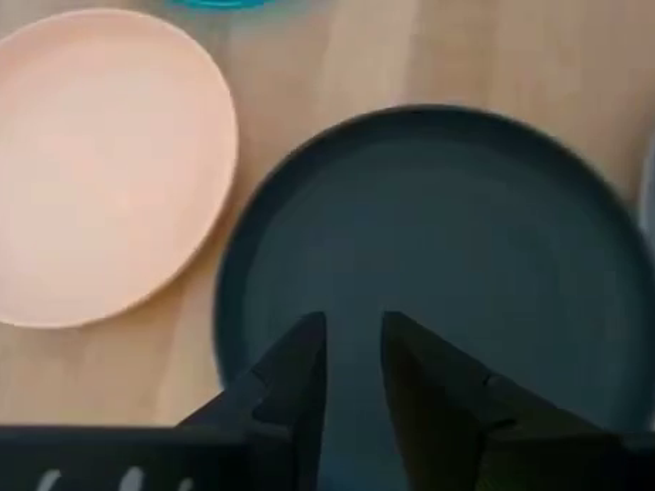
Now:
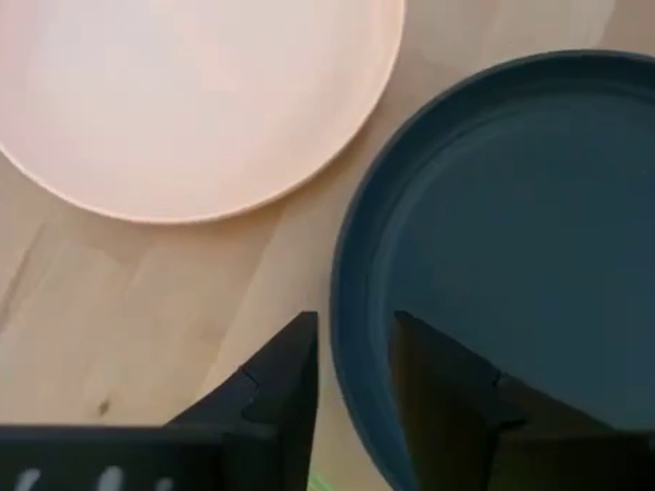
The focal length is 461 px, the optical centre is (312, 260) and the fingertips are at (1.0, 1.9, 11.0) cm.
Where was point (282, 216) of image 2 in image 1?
[186, 292]
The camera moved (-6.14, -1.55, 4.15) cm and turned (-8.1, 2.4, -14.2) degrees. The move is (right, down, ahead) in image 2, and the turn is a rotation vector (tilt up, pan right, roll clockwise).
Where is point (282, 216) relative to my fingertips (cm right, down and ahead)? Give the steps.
Match in image 1: (186, 292)
Lens distortion: small
With the camera's turn undone = (186, 292) rotated by (8.1, -2.4, 14.2) degrees = (168, 192)
Disparity in x = 168 - 282 = -114 px
Pixels from centre = 168 - 312 = -144 px
Depth = (focal length · move right - pixels from centre · move ahead) / disparity = (461 · (-6.14) - (-144) · 4.15) / (-114) = (-2830.54 - (-597.6)) / (-114) = -2232.94 / (-114) = 19.6 cm
Right of the camera = (x - centre x) · depth / focal length = (282 - 312) · 19.6 / 461 = -1.3 cm
Down from the camera = (y - centre y) · depth / focal length = (216 - 260) · 19.6 / 461 = -1.9 cm
From the fingertips = (right, down, depth) - fingertips = (-1.3, -1.9, 19.6) - (1.0, 1.9, 11.0) = (-2.3, -3.8, 8.6) cm
Between the fingers? no
